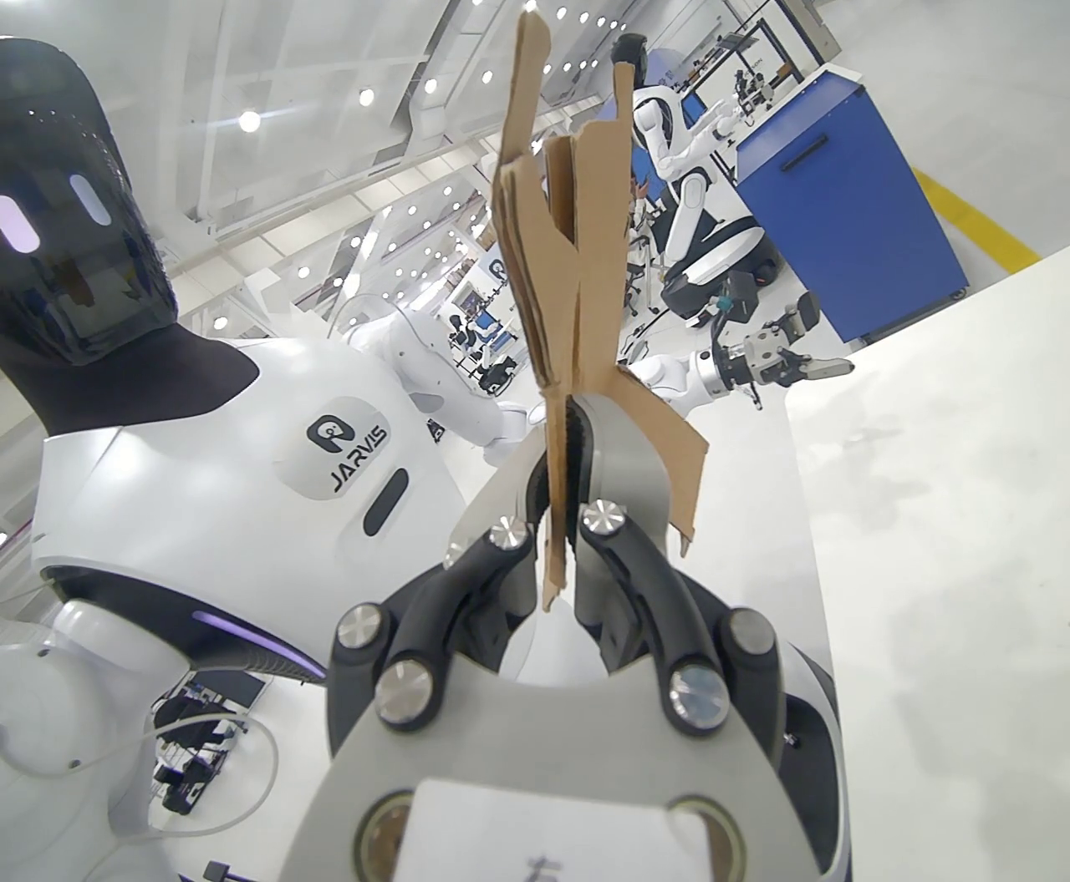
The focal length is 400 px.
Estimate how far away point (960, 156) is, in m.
1.85
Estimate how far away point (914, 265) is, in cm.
128.5
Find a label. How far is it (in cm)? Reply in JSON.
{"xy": [324, 458], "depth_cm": 30.5}
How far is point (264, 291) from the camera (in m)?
4.88
